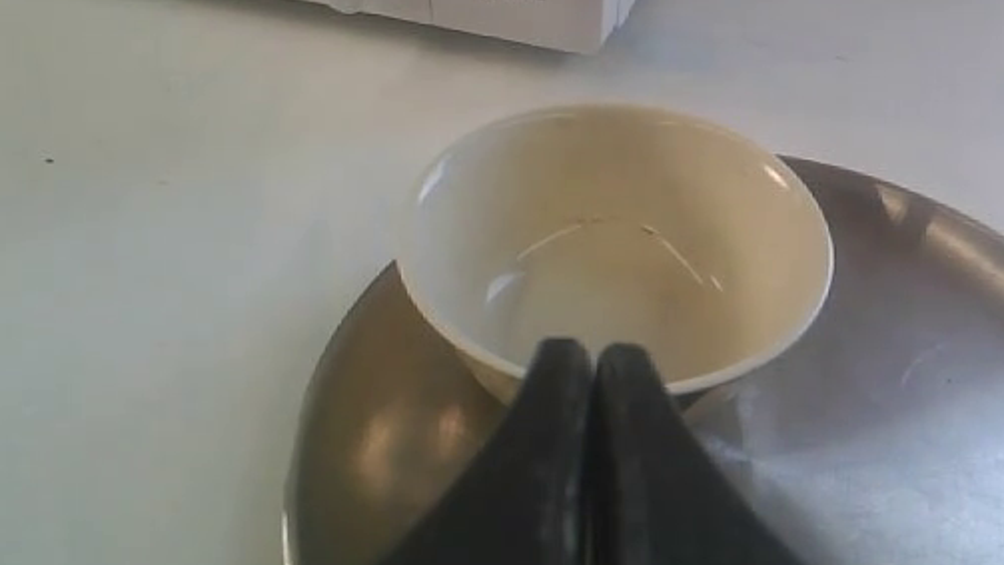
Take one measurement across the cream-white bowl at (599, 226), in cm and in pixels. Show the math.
Physical size ≈ 12.4 cm
Opposite edges: (400, 257), (829, 243)
Size in pixels = √((829 − 400)² + (257 − 243)²) = 429 px
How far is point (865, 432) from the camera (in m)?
0.28
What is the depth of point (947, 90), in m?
0.44
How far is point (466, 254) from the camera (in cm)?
31.1
